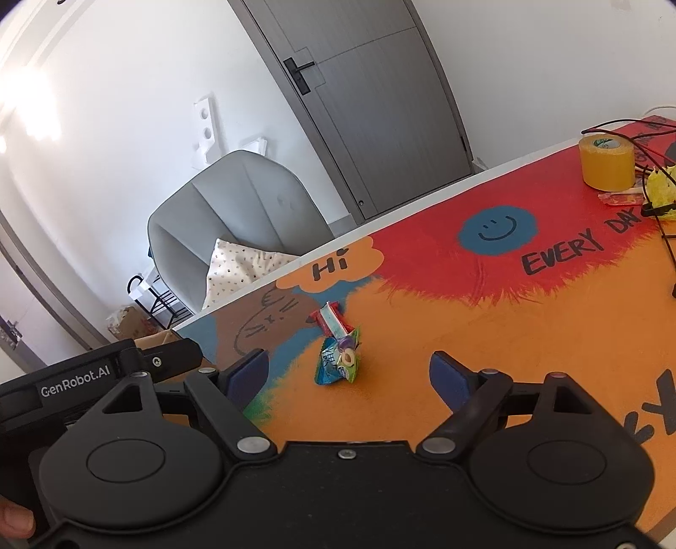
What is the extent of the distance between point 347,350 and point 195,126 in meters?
1.757

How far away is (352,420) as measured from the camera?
237 mm

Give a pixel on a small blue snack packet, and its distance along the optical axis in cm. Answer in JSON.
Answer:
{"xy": [340, 359], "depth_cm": 25.8}

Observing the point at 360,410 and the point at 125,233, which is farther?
the point at 125,233

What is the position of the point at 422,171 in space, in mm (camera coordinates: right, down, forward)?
(455, -653, 1807)

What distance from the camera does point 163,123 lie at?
4.714 ft

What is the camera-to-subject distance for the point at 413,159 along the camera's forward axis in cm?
175.7

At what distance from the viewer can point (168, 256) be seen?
2.385 ft

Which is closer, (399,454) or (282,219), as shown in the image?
(399,454)

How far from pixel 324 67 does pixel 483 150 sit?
984 millimetres

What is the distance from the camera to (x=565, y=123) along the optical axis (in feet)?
2.421

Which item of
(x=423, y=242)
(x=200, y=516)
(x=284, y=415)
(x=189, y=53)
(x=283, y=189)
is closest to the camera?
(x=200, y=516)

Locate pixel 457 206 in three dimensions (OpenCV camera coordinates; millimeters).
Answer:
(143, -94, 388)

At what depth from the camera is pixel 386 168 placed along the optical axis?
1780mm

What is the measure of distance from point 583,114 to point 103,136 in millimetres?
2384

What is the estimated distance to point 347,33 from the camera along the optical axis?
1.286m

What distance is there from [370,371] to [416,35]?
5.862ft

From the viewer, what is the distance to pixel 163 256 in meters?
0.717
